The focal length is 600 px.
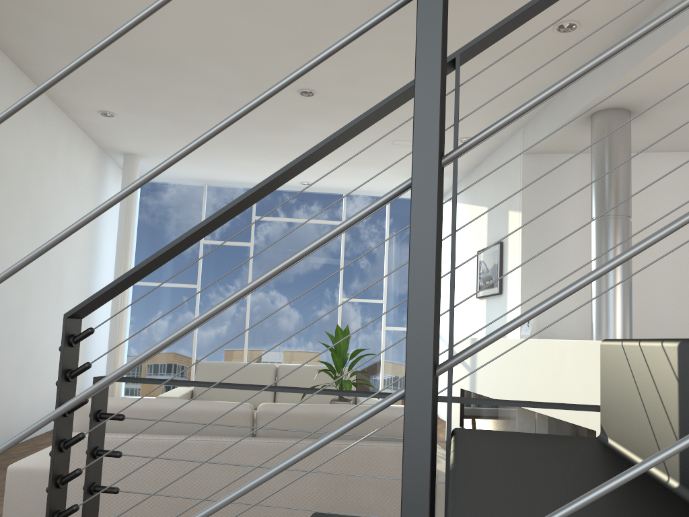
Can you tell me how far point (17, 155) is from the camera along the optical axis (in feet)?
12.5

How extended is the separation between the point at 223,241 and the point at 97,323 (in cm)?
161

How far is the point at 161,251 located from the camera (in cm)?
113

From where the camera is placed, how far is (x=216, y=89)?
3951 millimetres

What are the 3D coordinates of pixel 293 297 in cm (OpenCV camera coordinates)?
(-57, 25, 658)

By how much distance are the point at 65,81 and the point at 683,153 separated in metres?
4.25

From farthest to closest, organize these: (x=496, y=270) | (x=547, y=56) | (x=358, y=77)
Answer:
1. (x=496, y=270)
2. (x=358, y=77)
3. (x=547, y=56)

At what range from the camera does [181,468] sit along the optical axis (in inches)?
78.8

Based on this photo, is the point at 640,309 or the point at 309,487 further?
the point at 640,309

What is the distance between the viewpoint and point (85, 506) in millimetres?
1225

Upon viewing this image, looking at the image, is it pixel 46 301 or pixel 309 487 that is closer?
pixel 309 487

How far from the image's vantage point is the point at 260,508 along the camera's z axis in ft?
6.59

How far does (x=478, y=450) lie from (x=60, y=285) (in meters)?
4.48

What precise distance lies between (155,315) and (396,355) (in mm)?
2668

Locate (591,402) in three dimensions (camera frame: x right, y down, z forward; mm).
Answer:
(1088, 567, 2625)

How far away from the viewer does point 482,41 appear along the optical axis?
1068 millimetres

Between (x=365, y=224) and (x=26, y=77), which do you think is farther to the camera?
(x=365, y=224)

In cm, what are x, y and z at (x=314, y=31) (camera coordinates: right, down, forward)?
(-16, -128, 315)

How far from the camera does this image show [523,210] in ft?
14.3

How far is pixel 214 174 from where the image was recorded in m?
6.13

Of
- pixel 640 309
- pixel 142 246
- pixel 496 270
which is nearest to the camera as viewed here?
pixel 640 309

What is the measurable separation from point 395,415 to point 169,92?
2922 millimetres

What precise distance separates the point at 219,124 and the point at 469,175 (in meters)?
5.68
